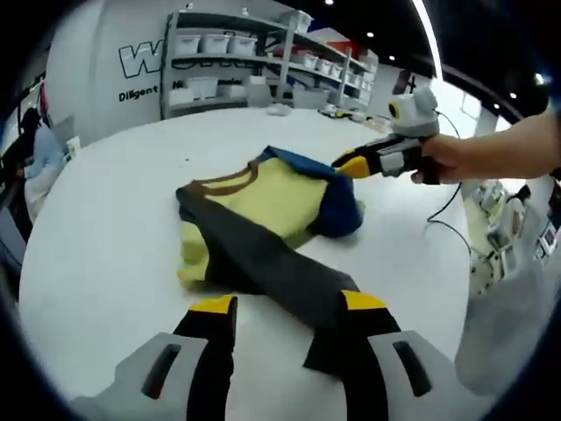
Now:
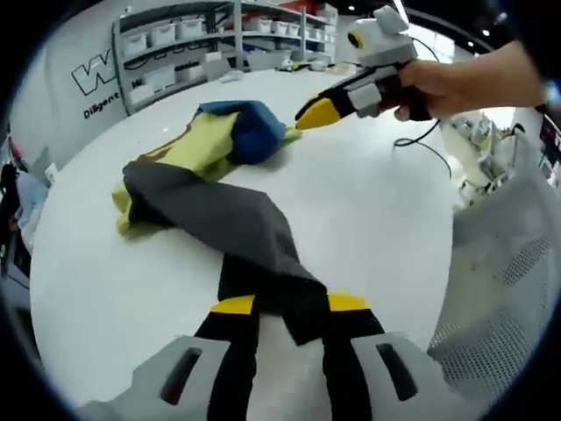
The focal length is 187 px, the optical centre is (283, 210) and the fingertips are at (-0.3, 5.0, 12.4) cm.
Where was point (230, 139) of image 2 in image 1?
[318, 208]
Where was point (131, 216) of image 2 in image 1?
[207, 275]
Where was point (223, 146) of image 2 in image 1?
[310, 214]
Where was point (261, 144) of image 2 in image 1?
[347, 222]
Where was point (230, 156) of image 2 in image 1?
[312, 225]
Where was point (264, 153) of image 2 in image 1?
[346, 231]
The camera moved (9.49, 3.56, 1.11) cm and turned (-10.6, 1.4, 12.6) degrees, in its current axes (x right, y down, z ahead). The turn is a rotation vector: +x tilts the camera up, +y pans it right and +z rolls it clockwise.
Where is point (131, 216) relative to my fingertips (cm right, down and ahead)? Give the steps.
In image 1: (207, 275)
Lens distortion: too large to triangulate
Estimated depth ≈ 14.4 cm
Right of the camera ≈ -15.7 cm
Down from the camera ≈ 0.6 cm
From the fingertips = (right, down, depth) - fingertips = (-15.7, 0.6, 14.4) - (-0.3, 5.0, 12.4) = (-15.4, -4.4, 2.0) cm
Between the fingers? no
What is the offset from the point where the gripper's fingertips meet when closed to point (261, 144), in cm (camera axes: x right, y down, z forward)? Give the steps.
In image 1: (347, 222)
Lens distortion: small
Corrected for the turn = (347, 222) rotated by (10.6, -1.4, -12.6) degrees = (340, 174)
Shift in x = 340 - 261 = 79 px
Pixels from centre = 340 - 283 = 57 px
Depth = (focal length × move right - pixels from centre × move ahead) / shift = (187 × 9.49 - 57 × 1.11) / 79 = (1774.63 - 63.27) / 79 = 1711.36 / 79 = 21.7 cm
Right of the camera ≈ -2.7 cm
Down from the camera ≈ -8.0 cm
From the fingertips = (right, down, depth) - fingertips = (-2.7, -8.0, 21.7) - (-0.3, 5.0, 12.4) = (-2.4, -13.0, 9.3) cm
Between the fingers? no
